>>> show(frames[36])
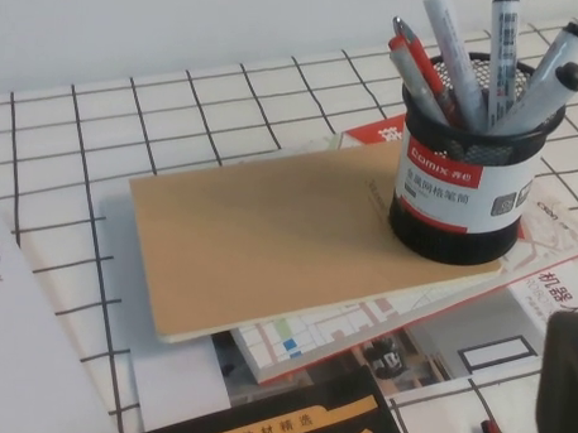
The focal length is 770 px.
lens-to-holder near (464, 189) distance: 0.444 m
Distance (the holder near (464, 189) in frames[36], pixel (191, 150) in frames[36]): 0.259 m
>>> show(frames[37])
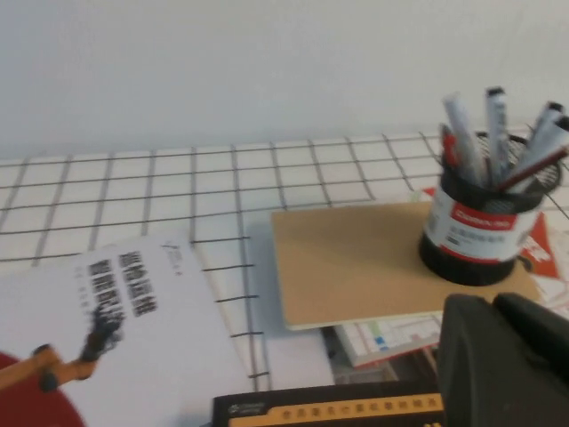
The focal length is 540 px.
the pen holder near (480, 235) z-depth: 0.435 m
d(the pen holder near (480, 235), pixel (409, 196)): 0.182 m
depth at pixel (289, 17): 0.608 m
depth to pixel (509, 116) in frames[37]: 0.726 m
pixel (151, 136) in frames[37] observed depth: 0.692 m
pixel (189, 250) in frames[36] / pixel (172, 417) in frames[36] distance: 0.112 m
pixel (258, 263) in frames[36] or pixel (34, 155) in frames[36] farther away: pixel (34, 155) in frames[36]
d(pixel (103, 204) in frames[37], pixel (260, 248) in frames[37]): 0.198 m
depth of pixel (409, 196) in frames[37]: 0.612 m
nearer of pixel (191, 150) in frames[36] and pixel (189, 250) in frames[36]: pixel (189, 250) in frames[36]
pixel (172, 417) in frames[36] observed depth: 0.431 m
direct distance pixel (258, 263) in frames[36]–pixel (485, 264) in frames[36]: 0.145 m
